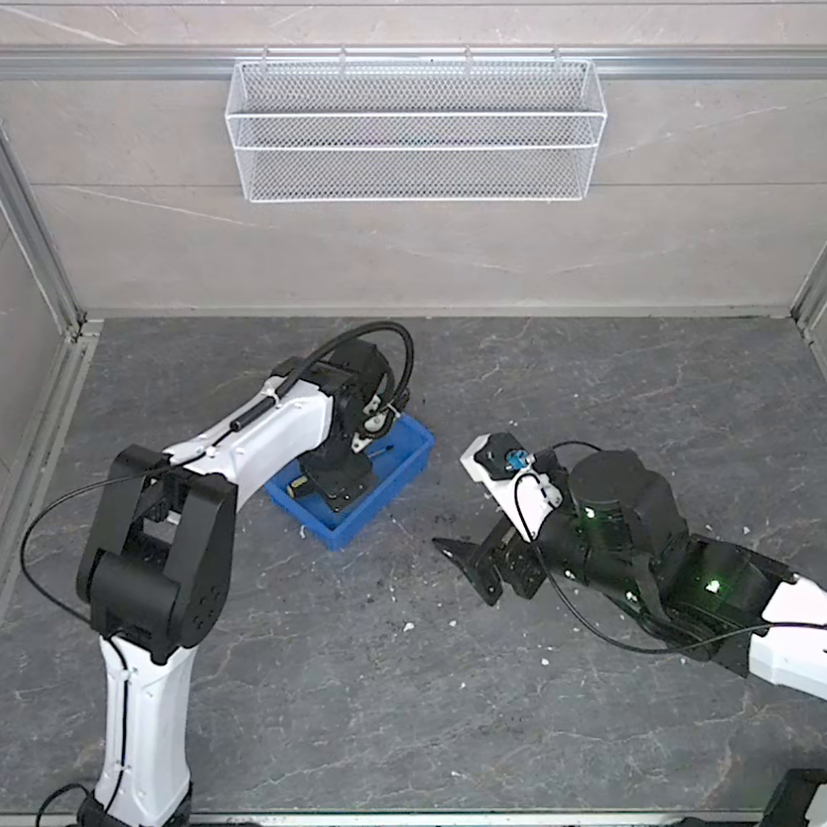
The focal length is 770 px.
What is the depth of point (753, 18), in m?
0.91
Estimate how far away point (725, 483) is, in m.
1.04
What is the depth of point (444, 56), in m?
0.92
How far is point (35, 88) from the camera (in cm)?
97.7
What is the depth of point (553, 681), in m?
0.87
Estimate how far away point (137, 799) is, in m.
0.62
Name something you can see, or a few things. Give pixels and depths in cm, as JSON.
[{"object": "white wire mesh basket", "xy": [343, 120], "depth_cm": 92.9}]
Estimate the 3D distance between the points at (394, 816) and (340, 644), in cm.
18.6
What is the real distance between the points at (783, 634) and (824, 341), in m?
0.89
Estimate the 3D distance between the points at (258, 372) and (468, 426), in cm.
32.7
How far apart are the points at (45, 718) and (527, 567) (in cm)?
57.2
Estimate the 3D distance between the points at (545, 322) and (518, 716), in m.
0.61
